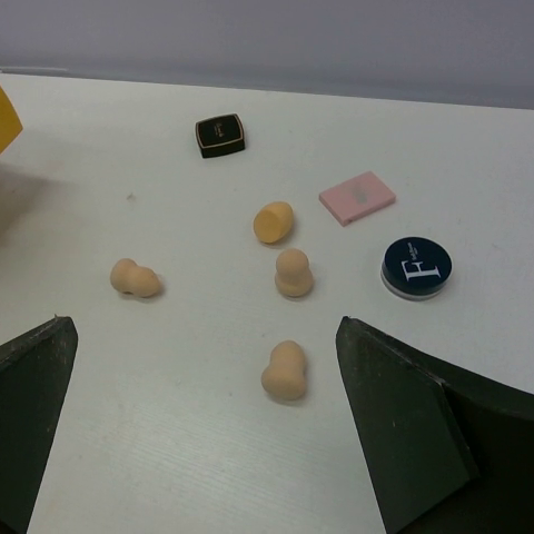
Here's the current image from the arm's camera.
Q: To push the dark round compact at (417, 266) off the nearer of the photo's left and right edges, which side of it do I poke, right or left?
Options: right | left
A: left
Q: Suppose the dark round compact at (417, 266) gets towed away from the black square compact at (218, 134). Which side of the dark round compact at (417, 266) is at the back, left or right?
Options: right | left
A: left
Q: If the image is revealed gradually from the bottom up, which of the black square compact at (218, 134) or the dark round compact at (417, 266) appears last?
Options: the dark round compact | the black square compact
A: the black square compact
